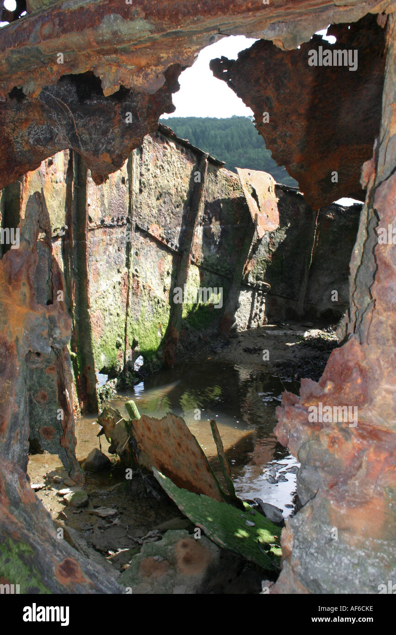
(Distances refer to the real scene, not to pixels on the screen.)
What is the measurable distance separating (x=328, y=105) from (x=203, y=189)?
4.01 m

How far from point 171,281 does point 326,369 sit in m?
5.38

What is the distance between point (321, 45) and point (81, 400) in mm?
3812

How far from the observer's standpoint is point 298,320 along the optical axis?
9.50 metres

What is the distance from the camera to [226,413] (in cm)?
564

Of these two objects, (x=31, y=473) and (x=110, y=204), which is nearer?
(x=31, y=473)

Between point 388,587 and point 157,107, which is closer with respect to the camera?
point 388,587

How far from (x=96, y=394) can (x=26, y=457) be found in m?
2.66

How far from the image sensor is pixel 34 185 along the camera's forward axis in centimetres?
402

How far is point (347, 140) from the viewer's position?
11.2ft

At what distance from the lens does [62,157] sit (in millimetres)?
4438

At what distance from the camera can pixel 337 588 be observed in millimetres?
1525

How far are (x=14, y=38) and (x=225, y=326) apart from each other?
6.53 m

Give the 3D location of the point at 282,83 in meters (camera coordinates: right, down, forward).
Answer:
(0.54, -1.48, 3.06)

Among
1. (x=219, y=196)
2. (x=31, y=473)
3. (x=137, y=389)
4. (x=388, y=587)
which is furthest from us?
(x=219, y=196)

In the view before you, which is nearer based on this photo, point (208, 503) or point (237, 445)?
point (208, 503)

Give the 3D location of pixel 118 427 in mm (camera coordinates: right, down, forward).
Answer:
(-694, 962, 4223)

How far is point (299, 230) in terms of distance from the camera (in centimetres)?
916

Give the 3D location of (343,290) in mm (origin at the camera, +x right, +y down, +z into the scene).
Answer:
(2785, -522, 9266)

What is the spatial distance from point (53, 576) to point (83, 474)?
2019mm

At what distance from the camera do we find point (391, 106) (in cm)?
146

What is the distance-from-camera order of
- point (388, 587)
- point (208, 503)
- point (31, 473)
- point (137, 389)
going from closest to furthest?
point (388, 587), point (208, 503), point (31, 473), point (137, 389)

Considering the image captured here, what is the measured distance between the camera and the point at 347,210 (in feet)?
30.3
